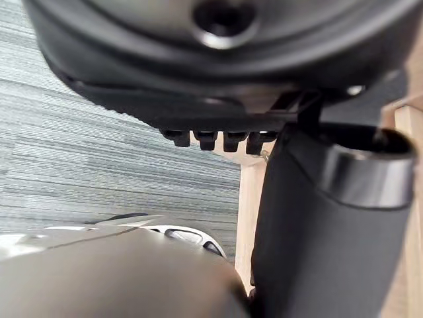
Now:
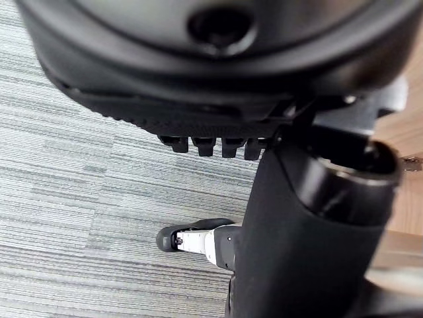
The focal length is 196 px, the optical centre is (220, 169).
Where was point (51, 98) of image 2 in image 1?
out of view
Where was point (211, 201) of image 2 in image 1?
[127, 198]
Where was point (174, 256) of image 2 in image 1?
hidden
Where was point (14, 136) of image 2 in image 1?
out of view
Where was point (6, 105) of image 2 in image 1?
out of view
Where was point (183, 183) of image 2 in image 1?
[96, 182]
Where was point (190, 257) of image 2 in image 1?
hidden
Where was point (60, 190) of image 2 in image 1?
out of view
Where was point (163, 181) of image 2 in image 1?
[74, 180]
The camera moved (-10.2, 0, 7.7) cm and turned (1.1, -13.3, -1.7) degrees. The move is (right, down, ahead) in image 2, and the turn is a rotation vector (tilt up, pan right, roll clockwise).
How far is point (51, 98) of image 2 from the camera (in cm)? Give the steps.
In image 1: out of view, so can't triangulate
Estimated depth ≈ 46.1 cm
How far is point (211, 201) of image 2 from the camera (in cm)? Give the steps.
In image 1: (127, 198)
Lens distortion: small
Without the rotation = (127, 198) rotated by (-1.1, 13.3, 1.7) degrees = (177, 198)
Parallax in x = 177 - 211 = -34 px
Pixels from centre = 177 - 220 = -43 px
Depth = (focal length · move right - pixels from centre · move ahead) / parallax = (196 · (-10.2) - (-43) · 7.7) / (-34) = (-1999.2 - (-331.1)) / (-34) = -1668.1 / (-34) = 49.1 cm
